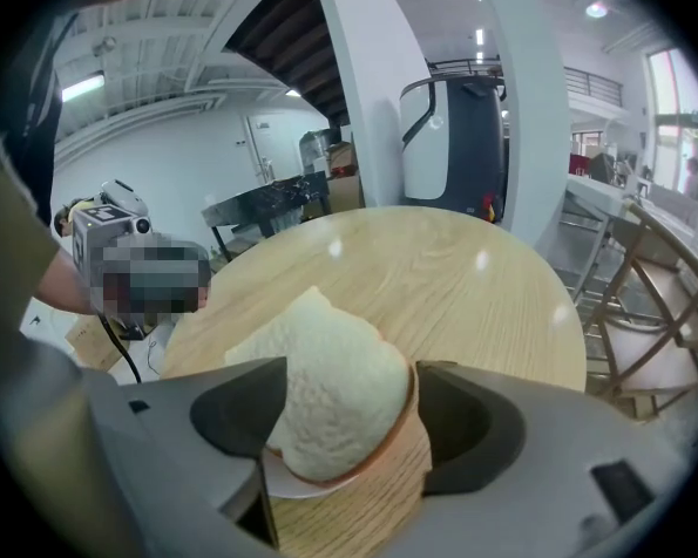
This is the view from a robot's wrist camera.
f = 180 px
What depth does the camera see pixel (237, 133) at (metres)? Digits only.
2.31
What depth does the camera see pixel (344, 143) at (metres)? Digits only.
1.35
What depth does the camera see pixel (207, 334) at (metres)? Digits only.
0.19
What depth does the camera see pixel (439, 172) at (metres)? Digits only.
0.94
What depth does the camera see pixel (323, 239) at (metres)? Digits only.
0.36
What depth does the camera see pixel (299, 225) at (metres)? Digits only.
0.48
